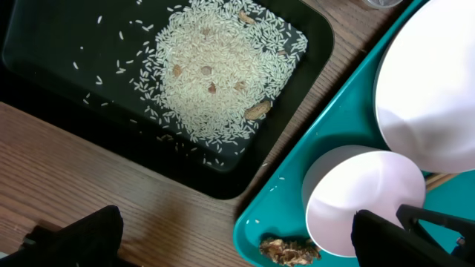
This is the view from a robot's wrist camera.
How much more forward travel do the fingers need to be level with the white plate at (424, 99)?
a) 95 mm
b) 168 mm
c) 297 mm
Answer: b) 168 mm
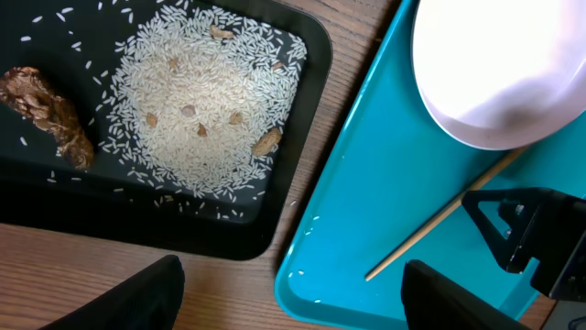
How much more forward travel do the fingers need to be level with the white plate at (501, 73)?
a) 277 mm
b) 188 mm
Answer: b) 188 mm
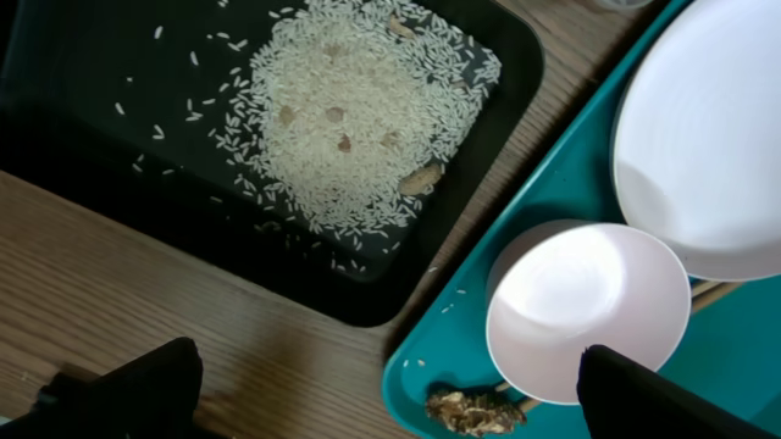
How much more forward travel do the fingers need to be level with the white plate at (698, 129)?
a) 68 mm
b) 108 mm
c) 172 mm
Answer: c) 172 mm
